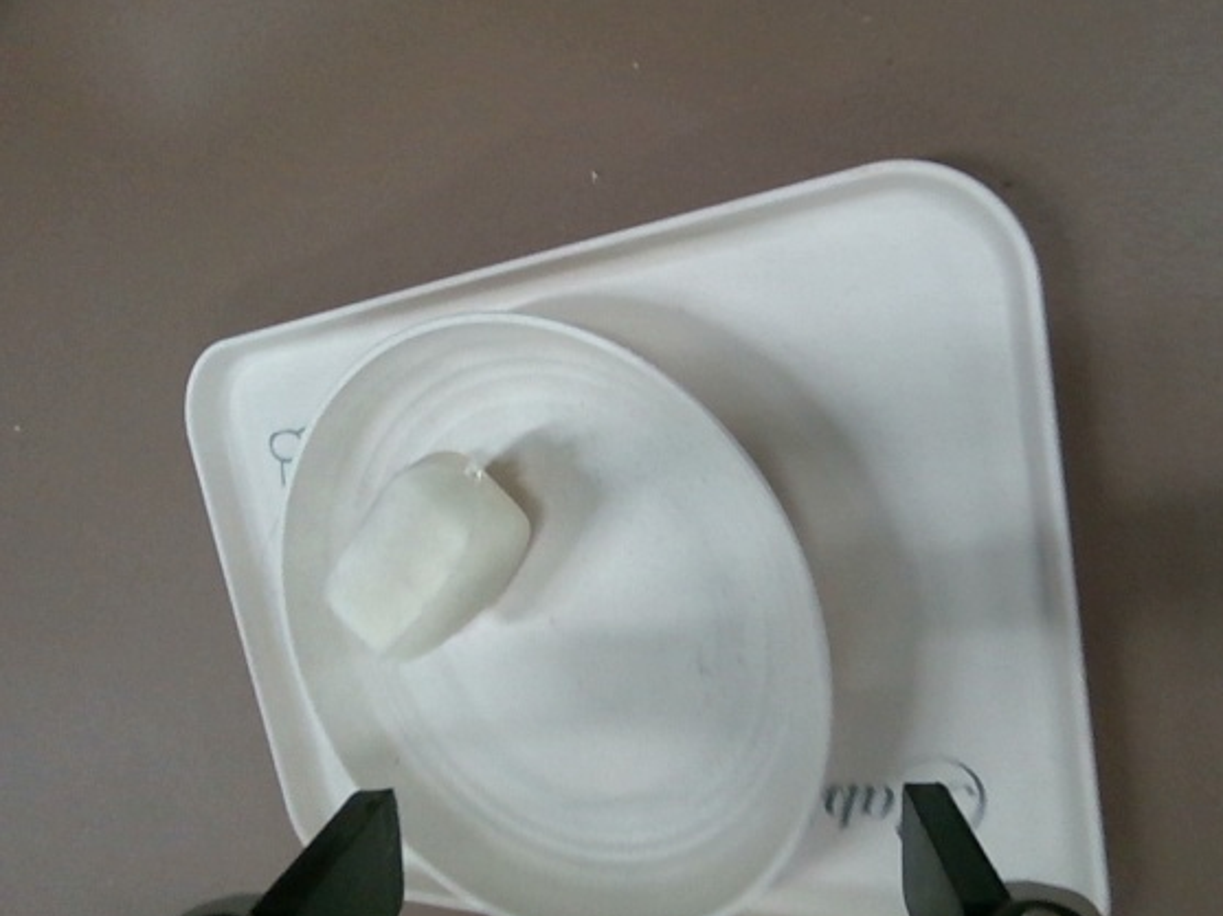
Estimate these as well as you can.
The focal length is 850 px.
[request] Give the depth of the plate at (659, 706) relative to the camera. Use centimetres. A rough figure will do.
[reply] ~27 centimetres.
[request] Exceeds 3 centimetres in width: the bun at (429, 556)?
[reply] Yes.
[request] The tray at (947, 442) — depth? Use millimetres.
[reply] ~215 millimetres.
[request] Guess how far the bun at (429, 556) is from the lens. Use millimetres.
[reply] ~245 millimetres.
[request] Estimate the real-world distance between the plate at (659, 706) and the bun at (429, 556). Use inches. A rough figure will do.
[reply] ~3 inches.
